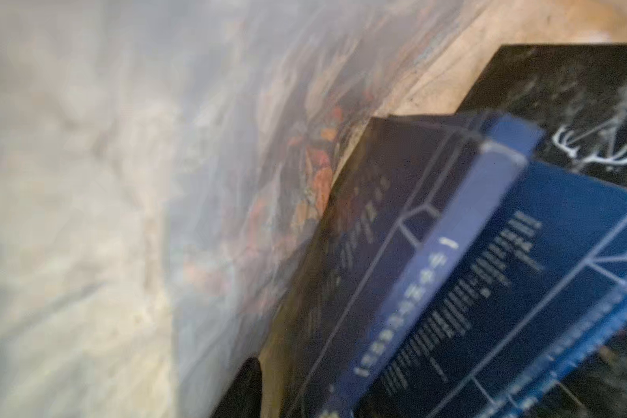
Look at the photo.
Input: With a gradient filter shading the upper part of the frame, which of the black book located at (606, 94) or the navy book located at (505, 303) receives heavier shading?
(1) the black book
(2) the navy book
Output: 1
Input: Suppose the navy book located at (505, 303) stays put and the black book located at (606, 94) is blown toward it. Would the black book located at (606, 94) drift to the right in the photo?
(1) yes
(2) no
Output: 2
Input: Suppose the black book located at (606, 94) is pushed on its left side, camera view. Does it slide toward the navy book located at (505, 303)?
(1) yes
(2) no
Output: 2
